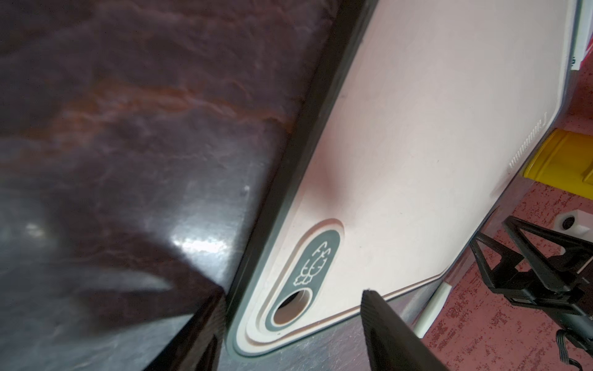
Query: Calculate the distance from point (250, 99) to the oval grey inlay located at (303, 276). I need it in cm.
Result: 9.0cm
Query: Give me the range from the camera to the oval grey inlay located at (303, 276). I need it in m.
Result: 0.114m
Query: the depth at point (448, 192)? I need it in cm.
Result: 17.7cm
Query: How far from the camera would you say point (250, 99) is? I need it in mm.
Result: 66mm
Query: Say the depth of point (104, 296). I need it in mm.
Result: 68mm
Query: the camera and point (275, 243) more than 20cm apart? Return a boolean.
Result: False
